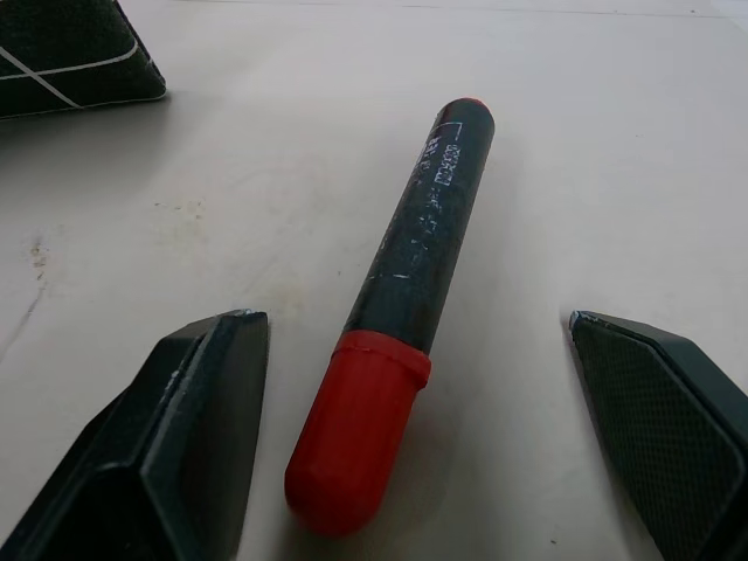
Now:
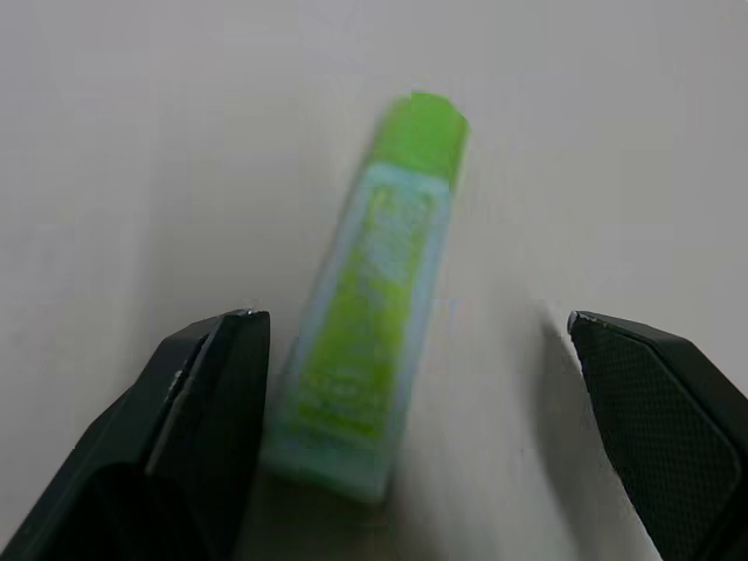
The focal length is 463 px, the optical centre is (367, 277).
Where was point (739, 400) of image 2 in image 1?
on the gripper
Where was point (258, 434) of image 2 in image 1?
on the gripper
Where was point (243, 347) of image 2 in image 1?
on the gripper
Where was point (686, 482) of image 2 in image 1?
on the gripper
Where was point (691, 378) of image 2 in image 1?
on the gripper
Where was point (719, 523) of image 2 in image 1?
on the gripper
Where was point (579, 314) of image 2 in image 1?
on the gripper
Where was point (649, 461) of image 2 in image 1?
on the gripper
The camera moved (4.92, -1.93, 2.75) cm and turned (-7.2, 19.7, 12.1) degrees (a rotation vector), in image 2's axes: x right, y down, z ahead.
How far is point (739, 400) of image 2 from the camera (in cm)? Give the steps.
Same point in image 1: it moves with the camera, so can't triangulate
Estimated depth ≈ 6.3 cm
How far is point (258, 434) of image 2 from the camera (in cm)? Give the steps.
Same point in image 1: it moves with the camera, so can't triangulate
Estimated depth ≈ 7.5 cm
